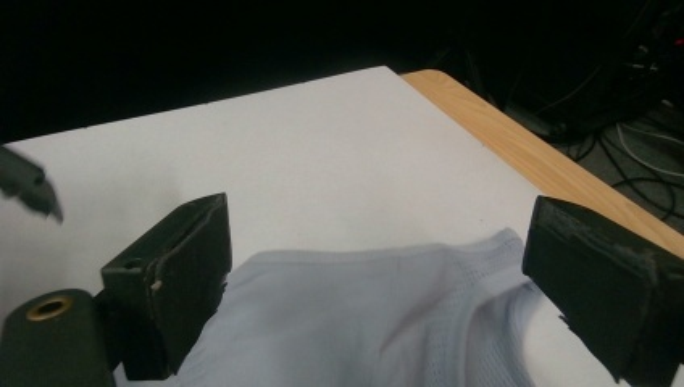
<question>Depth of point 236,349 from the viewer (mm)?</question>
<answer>189mm</answer>
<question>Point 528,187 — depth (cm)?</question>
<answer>33.4cm</answer>
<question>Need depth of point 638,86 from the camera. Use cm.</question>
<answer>147.3cm</answer>
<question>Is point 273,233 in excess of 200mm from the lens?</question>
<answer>Yes</answer>
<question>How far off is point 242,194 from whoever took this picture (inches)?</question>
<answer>12.3in</answer>
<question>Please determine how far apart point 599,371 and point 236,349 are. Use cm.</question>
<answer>22.1cm</answer>
